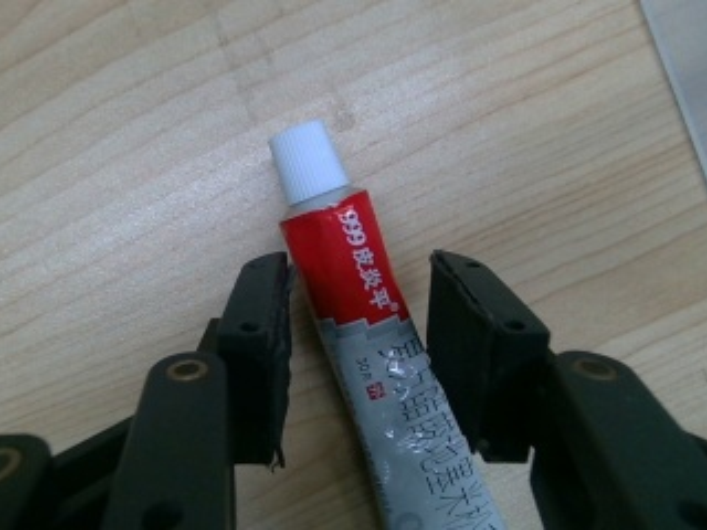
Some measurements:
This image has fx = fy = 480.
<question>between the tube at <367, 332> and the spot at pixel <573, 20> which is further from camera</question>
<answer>spot at pixel <573, 20></answer>
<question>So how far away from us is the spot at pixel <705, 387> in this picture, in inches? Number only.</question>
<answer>5.3</answer>
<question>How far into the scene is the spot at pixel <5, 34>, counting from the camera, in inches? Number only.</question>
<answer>4.3</answer>
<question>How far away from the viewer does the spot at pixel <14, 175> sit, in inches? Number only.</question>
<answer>4.4</answer>
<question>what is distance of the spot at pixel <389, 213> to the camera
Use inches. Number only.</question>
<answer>4.8</answer>
